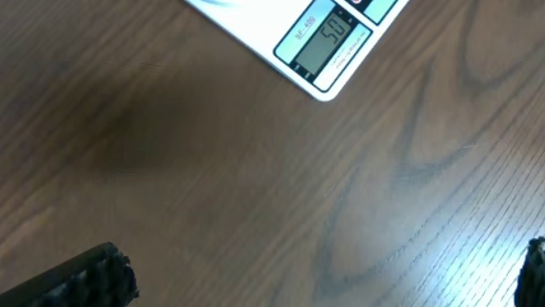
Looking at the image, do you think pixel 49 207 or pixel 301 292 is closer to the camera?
pixel 301 292

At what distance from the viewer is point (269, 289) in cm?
34.3

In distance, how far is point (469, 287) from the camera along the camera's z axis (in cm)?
32.7

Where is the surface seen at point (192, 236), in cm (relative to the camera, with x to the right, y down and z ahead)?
(-6.3, 6.7, 35.1)

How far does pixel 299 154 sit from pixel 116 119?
6.15 inches

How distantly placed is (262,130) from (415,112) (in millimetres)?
131

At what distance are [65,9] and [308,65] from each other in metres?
0.219

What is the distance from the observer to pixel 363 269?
337mm

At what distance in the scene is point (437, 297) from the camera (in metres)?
0.329

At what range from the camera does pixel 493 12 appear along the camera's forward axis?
341mm

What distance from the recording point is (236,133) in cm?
35.4

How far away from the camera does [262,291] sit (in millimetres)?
343

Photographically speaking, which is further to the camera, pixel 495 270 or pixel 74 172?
pixel 74 172

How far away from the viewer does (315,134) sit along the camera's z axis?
0.348 meters

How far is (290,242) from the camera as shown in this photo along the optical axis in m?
0.344

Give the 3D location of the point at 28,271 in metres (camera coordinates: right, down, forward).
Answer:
(-0.192, 0.093, 0.362)

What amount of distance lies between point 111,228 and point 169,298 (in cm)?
7.4

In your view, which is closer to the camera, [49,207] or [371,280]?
[371,280]

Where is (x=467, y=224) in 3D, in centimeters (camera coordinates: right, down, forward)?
(16.3, 6.0, 33.1)

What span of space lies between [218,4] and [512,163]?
11.04 inches

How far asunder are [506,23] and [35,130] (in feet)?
1.365
